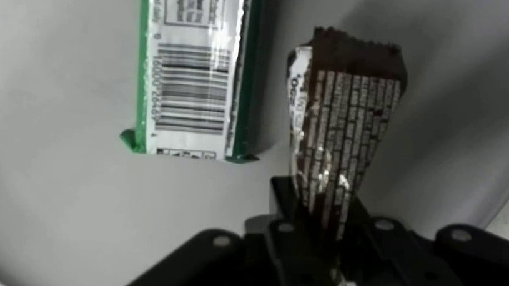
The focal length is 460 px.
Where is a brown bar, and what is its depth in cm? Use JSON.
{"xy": [348, 120], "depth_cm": 12.7}
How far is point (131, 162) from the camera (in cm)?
20.1
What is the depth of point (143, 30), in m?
0.152
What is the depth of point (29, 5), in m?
0.170
